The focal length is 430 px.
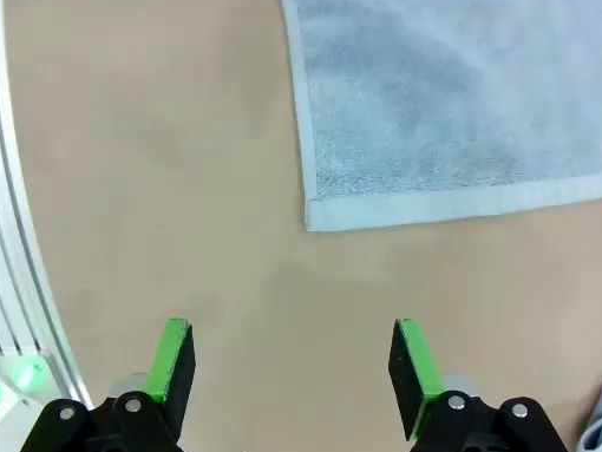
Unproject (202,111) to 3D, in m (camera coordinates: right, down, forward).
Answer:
(-0.052, -0.061, 0.219)

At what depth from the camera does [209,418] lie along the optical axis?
272 millimetres

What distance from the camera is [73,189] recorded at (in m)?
0.22

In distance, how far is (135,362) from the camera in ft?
0.84

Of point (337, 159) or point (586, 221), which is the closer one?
point (337, 159)

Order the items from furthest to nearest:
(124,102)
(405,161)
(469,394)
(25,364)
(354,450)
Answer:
(25,364) > (354,450) > (405,161) > (124,102) > (469,394)

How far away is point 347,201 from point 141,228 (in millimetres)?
118

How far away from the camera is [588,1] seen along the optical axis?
0.708 feet

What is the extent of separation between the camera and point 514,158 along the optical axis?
0.789 ft

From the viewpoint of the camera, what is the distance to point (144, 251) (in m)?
0.24

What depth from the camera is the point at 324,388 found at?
27.2 cm

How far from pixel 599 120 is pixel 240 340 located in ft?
0.93

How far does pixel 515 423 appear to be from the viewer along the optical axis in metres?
0.09

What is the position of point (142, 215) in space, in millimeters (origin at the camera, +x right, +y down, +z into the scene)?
(-90, -6, 231)

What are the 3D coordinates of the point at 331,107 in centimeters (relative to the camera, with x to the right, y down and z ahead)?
(1.7, -6.3, 22.5)

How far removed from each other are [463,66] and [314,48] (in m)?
0.09

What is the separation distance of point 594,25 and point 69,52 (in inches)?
13.20

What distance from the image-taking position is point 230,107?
0.22 m

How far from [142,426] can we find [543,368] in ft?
1.02

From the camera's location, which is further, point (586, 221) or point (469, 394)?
point (586, 221)

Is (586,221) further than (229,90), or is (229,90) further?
(586,221)

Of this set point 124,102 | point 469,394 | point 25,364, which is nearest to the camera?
point 469,394

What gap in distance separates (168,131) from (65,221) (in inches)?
3.30
